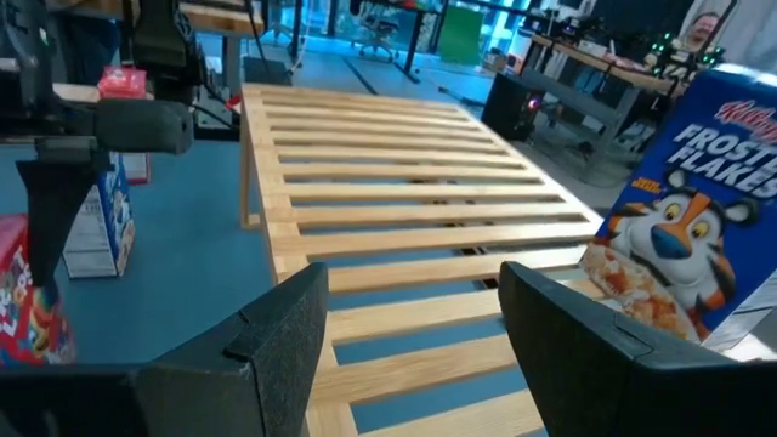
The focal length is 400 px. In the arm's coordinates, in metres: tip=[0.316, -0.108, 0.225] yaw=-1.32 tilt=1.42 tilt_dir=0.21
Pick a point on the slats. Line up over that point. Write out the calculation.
Slats: pixel (401, 170)
Where the gripper would land: (377, 417)
Gap right in the image ≈ 0.012 m
Gap up in the image ≈ 0.194 m
Image right, in the arm's axes = (cos(yaw), sin(yaw)) = (cos(-1.32), sin(-1.32)) = (0.248, -0.969)
Image up, in the arm's axes = (-sin(yaw), cos(yaw)) = (0.969, 0.248)
Move = gap right × image right + gap up × image up = 0.012 × (0.248, -0.969) + 0.194 × (0.969, 0.248) = (0.191, 0.036) m
Goal = tip + move = (0.316, -0.108) + (0.191, 0.036) = (0.507, -0.072) m
Distance to move = √(0.191² + 0.036²) = 0.194 m
Lined up before moving (within 0.02 m)? 0.194 ≥ 0.02, so no
